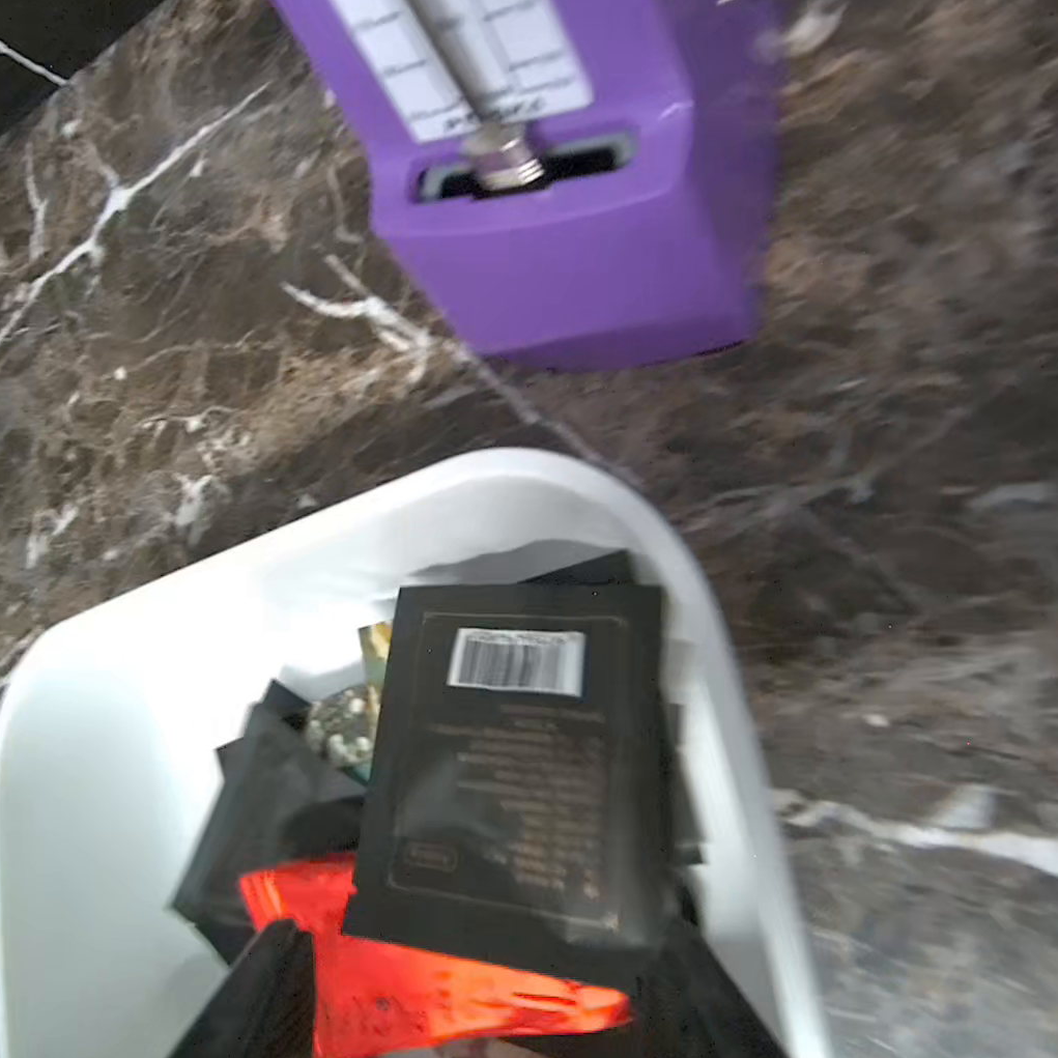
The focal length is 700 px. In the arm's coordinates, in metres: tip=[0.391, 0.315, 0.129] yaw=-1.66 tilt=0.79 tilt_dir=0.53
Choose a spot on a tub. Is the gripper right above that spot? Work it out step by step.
Tub: pixel (41, 823)
Going straight down, the gripper lands at: (628, 837)
Error right in the image: about -0.199 m
Error up in the image: about -0.017 m (measured in the arm's xy plane; from this camera angle, the point appears above the landing spot)
Image right, in the arm's axes = (cos(yaw), sin(yaw)) = (cos(-1.66), sin(-1.66)) = (-0.089, -0.996)
Image up, in the arm's axes = (-sin(yaw), cos(yaw)) = (0.996, -0.089)
Move = error right * image right + error up * image up = -0.199 * (-0.089, -0.996) + (-0.017) * (0.996, -0.089) = (0.001, 0.200) m
Target = tip + move = (0.391, 0.315) + (0.001, 0.200) = (0.392, 0.515) m
Length of the move = sqrt(0.001^2 + 0.200^2) = 0.200 m
Lined up (within 0.02 m)? 0.200 >= 0.02, so no
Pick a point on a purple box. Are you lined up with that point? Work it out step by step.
Purple box: pixel (555, 263)
Going straight down, the gripper lands at: (628, 837)
Error right in the image: about -0.011 m
Error up in the image: about 0.124 m
Image right, in the arm's axes = (cos(yaw), sin(yaw)) = (cos(-1.66), sin(-1.66)) = (-0.089, -0.996)
Image up, in the arm's axes = (-sin(yaw), cos(yaw)) = (0.996, -0.089)
Move = error right * image right + error up * image up = -0.011 * (-0.089, -0.996) + 0.124 * (0.996, -0.089) = (0.124, 0.000) m
Target = tip + move = (0.391, 0.315) + (0.124, 0.000) = (0.515, 0.315) m
Length of the move = sqrt(0.124^2 + 0.000^2) = 0.124 m
Lined up (within 0.02 m)? 0.124 >= 0.02, so no
